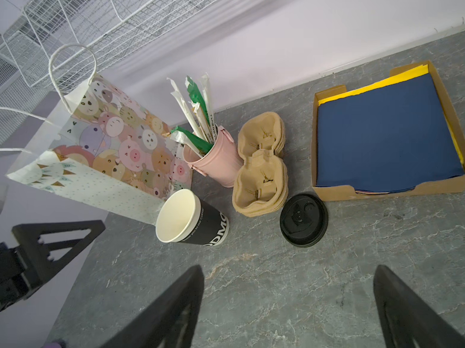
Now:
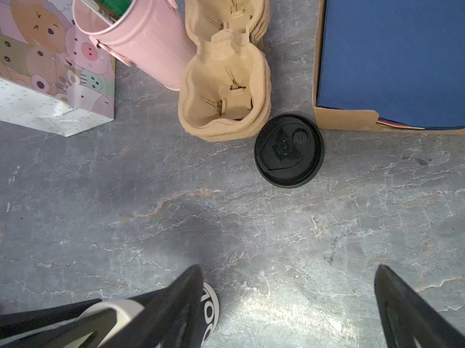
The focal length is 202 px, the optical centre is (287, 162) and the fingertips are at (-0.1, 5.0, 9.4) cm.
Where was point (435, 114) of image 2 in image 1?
[392, 183]
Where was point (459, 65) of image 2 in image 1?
[401, 150]
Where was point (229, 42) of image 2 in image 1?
[262, 156]
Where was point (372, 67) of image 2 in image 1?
[348, 158]
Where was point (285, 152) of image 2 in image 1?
[300, 219]
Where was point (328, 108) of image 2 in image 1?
[321, 187]
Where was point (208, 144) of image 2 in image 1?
[249, 220]
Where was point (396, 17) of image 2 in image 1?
[359, 127]
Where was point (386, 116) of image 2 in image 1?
[360, 187]
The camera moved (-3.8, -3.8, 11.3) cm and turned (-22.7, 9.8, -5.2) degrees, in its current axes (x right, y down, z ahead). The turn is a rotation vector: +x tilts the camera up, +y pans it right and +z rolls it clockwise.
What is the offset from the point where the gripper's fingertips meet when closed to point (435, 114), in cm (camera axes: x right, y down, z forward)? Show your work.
Same point in image 1: (392, 183)
Lens distortion: small
Without the rotation = (392, 183) rotated by (22.7, -9.8, 5.2) degrees = (355, 110)
Parallax in x = 355 - 435 = -80 px
Pixels from centre = 355 - 287 = 68 px
Depth = (focal length * move right - pixels from centre * move ahead) / parallax = (202 * (-3.8) - 68 * 11.3) / (-80) = (-767.6 - 768.4) / (-80) = -1536 / (-80) = 19.2 cm
Right of the camera ≈ 14.1 cm
Down from the camera ≈ -4.2 cm
From the fingertips = (right, down, depth) - fingertips = (14.1, -4.2, 19.2) - (-0.1, 5.0, 9.4) = (14.2, -9.2, 9.8) cm
Would the fingertips close on that exact spot? no
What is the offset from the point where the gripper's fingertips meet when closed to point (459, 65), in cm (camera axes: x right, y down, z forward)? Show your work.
Same point in image 1: (401, 150)
Lens distortion: small
Without the rotation = (401, 150) rotated by (22.7, -9.8, 5.2) degrees = (371, 77)
Parallax in x = 371 - 459 = -88 px
Pixels from centre = 371 - 287 = 84 px
Depth = (focal length * move right - pixels from centre * move ahead) / parallax = (202 * (-3.8) - 84 * 11.3) / (-88) = (-767.6 - 949.2) / (-88) = -1716.8 / (-88) = 19.5 cm
Right of the camera ≈ 16.6 cm
Down from the camera ≈ -8.8 cm
From the fingertips = (right, down, depth) - fingertips = (16.6, -8.8, 19.5) - (-0.1, 5.0, 9.4) = (16.7, -13.8, 10.1) cm
Would the fingertips close on that exact spot? no
